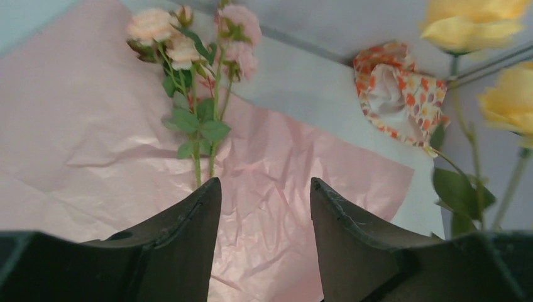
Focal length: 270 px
the rose located at (467, 25) along-axis offset from the fingertips: 7.2 cm.
the rose located at (467, 25) lateral side vs the fingertips: Right.
